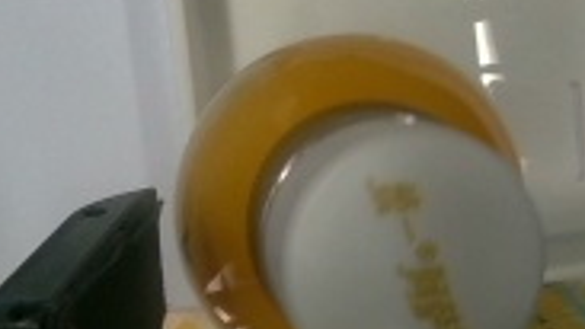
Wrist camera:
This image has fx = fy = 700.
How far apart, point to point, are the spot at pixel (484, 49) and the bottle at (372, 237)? Close to 16.2 cm.
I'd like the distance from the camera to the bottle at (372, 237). I'd estimate 9.7 cm.
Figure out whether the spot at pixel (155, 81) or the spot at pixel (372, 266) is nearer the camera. The spot at pixel (372, 266) sits closer.
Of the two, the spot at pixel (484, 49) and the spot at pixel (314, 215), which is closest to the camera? Going with the spot at pixel (314, 215).
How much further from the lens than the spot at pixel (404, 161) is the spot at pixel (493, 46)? Estimated 14.4 cm.
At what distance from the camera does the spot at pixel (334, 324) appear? The camera is 9.8 cm from the spot at pixel (334, 324).
